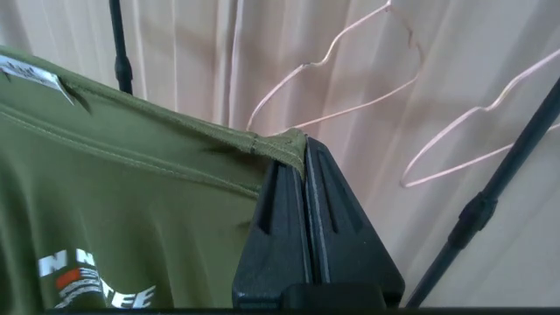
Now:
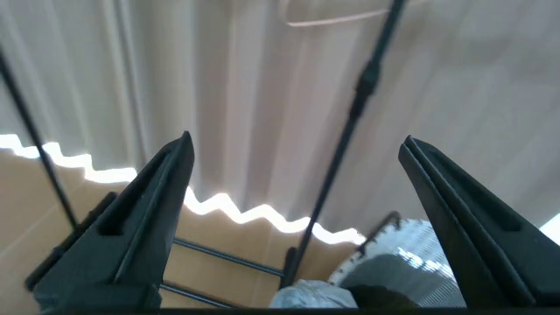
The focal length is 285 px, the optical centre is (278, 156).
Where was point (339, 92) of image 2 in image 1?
[427, 188]
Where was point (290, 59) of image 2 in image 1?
[378, 150]
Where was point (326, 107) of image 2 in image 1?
[411, 200]
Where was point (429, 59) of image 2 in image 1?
[541, 167]
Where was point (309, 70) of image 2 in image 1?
[396, 163]
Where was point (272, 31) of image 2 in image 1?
[362, 124]
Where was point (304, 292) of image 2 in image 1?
out of view
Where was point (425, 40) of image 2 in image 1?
[537, 148]
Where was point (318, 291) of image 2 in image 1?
out of view
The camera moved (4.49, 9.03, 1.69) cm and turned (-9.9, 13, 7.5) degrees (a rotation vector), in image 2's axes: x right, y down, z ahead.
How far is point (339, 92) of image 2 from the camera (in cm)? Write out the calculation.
Match in image 1: (427, 188)
Lens distortion: small
Without the rotation = (427, 188) rotated by (9.9, -13, -7.5) degrees = (352, 124)
Disparity in y = 124 − 92 = 32 px
Pixels from centre = 124 − 156 = -32 px
Depth = (focal length × move down − pixels from centre × move ahead) / disparity = (285 × 9.03 − (-32) × 1.69) / 32 = (2573.55 − (-54.08)) / 32 = 2627.63 / 32 = 82.1 cm
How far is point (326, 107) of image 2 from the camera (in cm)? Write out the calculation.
Match in image 1: (411, 200)
Lens distortion: small
Without the rotation = (411, 200) rotated by (9.9, -13, -7.5) degrees = (339, 137)
Disparity in y = 137 − 107 = 30 px
Pixels from centre = 137 − 156 = -19 px
Depth = (focal length × move down − pixels from centre × move ahead) / disparity = (285 × 9.03 − (-19) × 1.69) / 30 = (2573.55 − (-32.11)) / 30 = 2605.66 / 30 = 86.9 cm
